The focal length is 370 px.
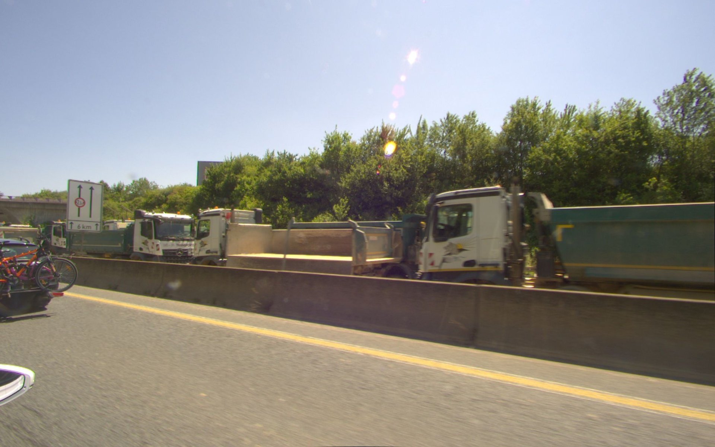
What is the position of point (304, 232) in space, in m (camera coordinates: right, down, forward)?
(-2.26, 0.10, 15.35)

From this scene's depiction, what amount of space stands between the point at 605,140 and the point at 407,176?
52.8ft

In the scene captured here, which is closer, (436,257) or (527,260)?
(436,257)

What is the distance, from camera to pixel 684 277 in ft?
20.0

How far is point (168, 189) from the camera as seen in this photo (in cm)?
6869

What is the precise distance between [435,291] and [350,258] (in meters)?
7.36

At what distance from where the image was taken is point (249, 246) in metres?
15.1

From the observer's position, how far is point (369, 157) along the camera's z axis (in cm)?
4132

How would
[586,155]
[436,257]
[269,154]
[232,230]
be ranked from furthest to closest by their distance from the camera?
[269,154] > [586,155] > [232,230] > [436,257]

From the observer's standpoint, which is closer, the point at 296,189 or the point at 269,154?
the point at 296,189

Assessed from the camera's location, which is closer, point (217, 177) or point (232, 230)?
point (232, 230)

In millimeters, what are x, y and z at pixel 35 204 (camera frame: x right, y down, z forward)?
(-65904, -5037, 74607)

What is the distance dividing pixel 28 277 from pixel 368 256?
320 inches

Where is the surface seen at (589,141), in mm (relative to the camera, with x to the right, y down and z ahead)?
(16904, -6226, 26688)

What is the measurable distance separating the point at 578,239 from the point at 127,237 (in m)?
19.1

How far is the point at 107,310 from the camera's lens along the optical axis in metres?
7.42

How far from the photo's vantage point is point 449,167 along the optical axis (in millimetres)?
36333

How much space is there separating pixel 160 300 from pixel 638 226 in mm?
9898

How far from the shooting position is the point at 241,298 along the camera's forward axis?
306 inches

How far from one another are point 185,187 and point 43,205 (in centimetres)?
3493

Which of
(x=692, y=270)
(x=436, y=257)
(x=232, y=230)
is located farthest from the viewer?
(x=232, y=230)

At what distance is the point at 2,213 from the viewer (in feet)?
258

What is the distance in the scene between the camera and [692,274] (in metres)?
6.07
